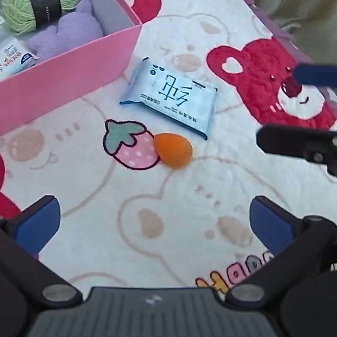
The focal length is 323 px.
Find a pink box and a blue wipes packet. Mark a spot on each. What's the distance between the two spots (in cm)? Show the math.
Pink box: at (28, 100), depth ~ 34.2 cm
Blue wipes packet: at (170, 98), depth ~ 43.1 cm
Gap across the image ~ 16.4 cm
Depth gap = 43.1 - 34.2 = 8.9 cm
Total distance = sqrt(gap across the image**2 + depth gap**2) = sqrt(16.4**2 + 8.9**2) = 18.7 cm
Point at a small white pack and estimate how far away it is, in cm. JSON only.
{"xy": [5, 66], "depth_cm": 37.8}
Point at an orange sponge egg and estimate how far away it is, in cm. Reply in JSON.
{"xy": [173, 150], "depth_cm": 39.8}
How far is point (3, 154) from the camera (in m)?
0.361
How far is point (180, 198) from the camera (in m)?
0.388
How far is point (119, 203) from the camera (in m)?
0.370
